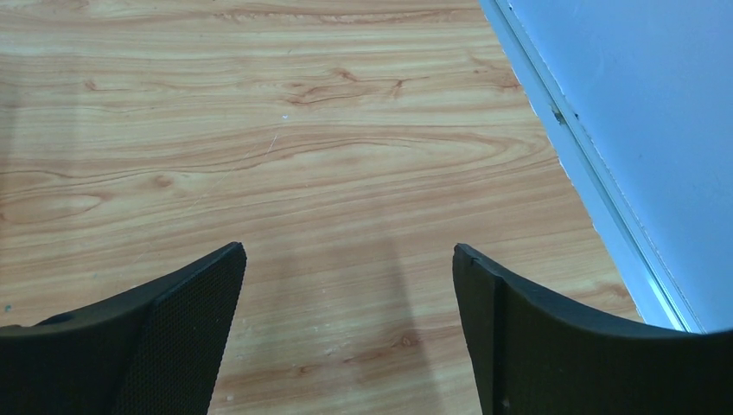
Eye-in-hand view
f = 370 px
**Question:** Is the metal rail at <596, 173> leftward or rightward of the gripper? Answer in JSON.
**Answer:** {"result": "right"}

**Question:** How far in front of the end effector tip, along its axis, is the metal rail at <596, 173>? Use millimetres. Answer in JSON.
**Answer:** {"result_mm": 149}

